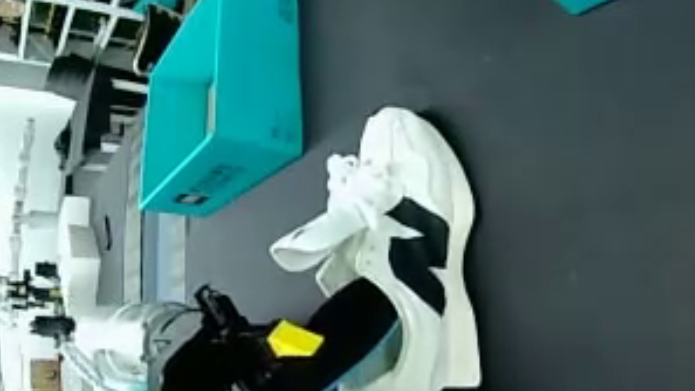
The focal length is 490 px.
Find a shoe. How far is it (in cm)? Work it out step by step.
Pixel: (394, 228)
Edges: (341, 158), (452, 388)
Span in the image = √((452 − 341)² + (388 − 158)²) = 255 px
Real span ≈ 23.4 cm
Depth = focal length × real span ÷ span in the image = 490 × 23.4 ÷ 255 = 45.0 cm
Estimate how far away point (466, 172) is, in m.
0.451
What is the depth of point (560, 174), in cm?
37.1
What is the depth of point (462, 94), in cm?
46.1
